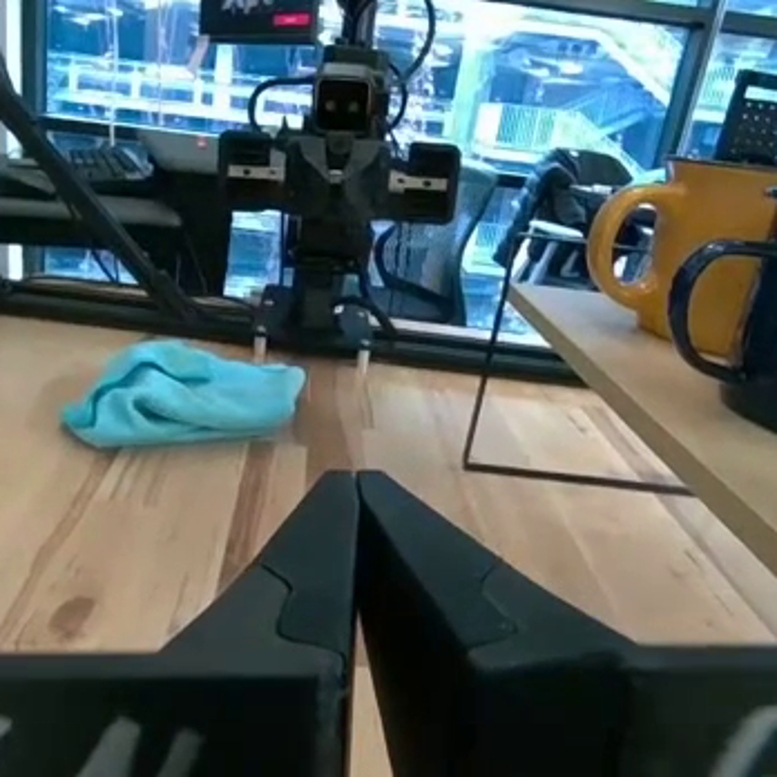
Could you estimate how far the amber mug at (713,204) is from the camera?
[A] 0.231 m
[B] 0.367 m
B
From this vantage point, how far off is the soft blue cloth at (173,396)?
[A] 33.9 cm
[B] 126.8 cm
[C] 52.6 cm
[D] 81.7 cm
C
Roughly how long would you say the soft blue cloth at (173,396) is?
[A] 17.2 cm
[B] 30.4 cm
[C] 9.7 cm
A
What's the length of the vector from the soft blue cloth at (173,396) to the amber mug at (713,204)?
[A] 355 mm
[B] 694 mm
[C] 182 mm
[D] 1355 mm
A
